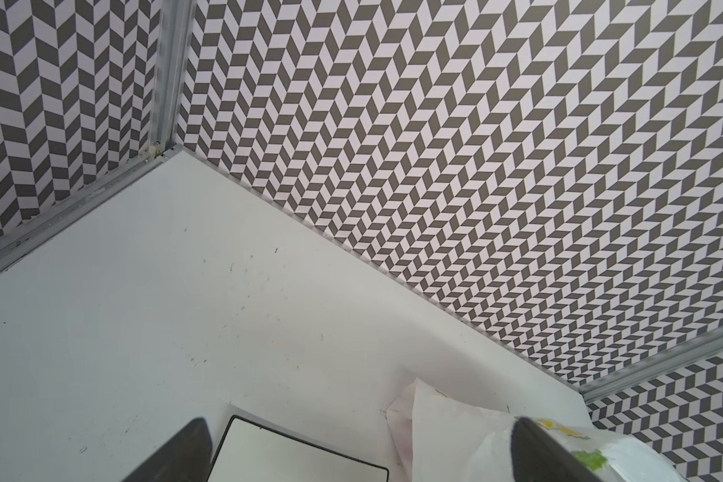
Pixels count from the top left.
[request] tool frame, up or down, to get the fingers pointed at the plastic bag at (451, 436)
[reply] Move the gripper down.
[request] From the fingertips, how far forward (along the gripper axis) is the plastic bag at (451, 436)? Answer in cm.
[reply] 16.0 centimetres from the fingertips.
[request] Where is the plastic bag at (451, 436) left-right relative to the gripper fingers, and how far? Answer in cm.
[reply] 10.9 centimetres right or so.
